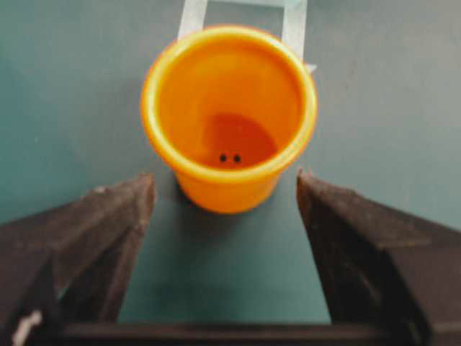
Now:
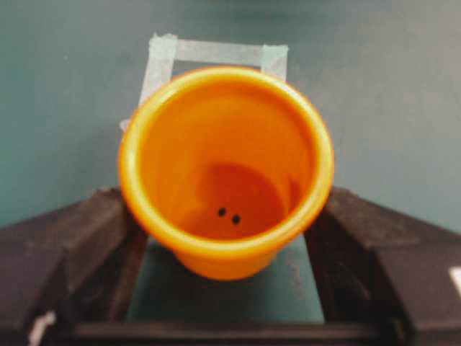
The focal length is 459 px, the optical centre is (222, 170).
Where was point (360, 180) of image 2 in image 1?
[340, 125]
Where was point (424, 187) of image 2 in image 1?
[392, 132]
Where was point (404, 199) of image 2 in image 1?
[375, 141]
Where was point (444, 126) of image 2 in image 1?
[414, 84]
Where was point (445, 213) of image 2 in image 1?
[407, 153]
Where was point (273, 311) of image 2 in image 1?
[264, 222]
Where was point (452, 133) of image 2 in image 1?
[420, 90]
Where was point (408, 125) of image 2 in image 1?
[383, 82]
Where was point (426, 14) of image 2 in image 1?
out of view
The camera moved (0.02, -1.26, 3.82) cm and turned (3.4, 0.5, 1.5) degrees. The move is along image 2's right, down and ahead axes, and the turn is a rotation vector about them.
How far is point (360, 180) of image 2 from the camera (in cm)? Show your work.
In image 1: (340, 125)
Lens distortion: small
With the camera's turn undone = (340, 125) rotated by (-3.4, -0.5, -1.5) degrees = (334, 149)
Parallax in y = 149 - 180 = -31 px
Pixels from centre = 149 - 170 = -21 px
Depth = (focal length * move down - pixels from centre * move ahead) / parallax = (459 * (-1.26) - (-21) * 3.82) / (-31) = (-578.34 - (-80.22)) / (-31) = -498.12 / (-31) = 16.1 cm
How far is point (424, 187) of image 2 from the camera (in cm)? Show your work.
In image 1: (392, 132)
Lens distortion: small
With the camera's turn undone = (392, 132) rotated by (-3.4, -0.5, -1.5) degrees = (386, 155)
Parallax in x = 386 - 424 = -38 px
Pixels from centre = 386 - 222 = 164 px
Depth = (focal length * move right - pixels from centre * move ahead) / parallax = (459 * 0.02 - 164 * 3.82) / (-38) = (9.18 - 626.48) / (-38) = -617.3 / (-38) = 16.2 cm
